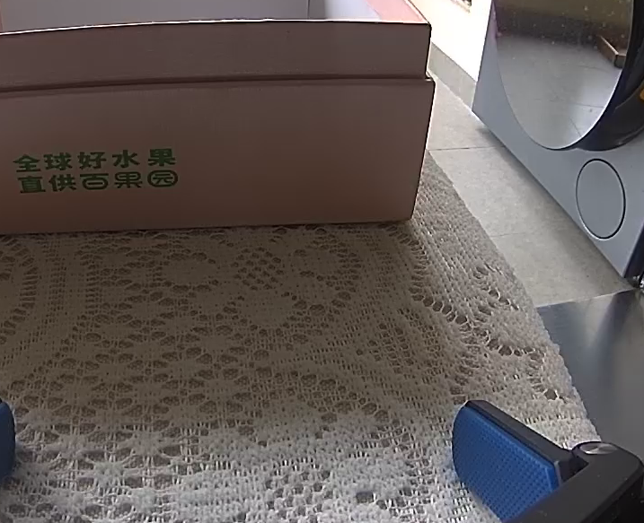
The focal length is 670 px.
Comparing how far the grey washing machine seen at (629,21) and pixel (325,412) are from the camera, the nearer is pixel (325,412).
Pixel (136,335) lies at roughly 0.177 m from the camera.
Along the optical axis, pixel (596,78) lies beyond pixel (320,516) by 0.804 m.
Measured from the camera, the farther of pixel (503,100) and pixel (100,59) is pixel (503,100).
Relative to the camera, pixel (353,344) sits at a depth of 0.182 m.
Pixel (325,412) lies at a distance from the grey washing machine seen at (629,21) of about 0.882 m.
